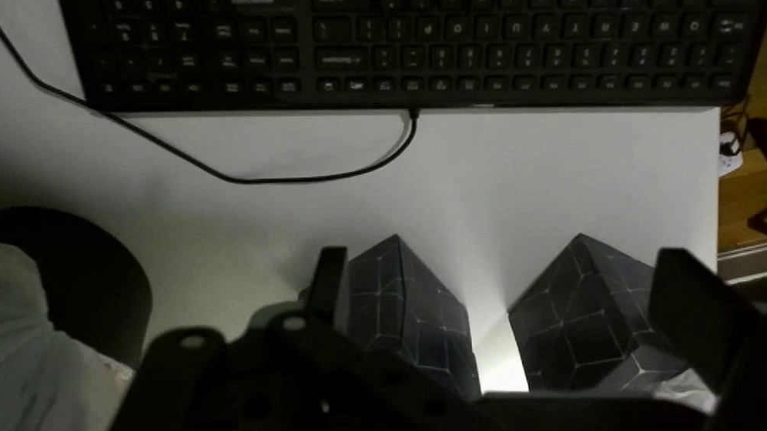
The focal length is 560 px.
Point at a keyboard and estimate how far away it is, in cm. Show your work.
Position in the image: (226, 20)
Opposite edges: (65, 21), (765, 21)
Span in the image = 765 − 65 = 700 px
Actual span ≈ 45.1 cm
Depth = focal length × actual span ÷ span in the image = 560 × 45.1 ÷ 700 = 36.1 cm
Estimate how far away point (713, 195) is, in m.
0.46
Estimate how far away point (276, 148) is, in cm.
43.5
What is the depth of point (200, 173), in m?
0.45
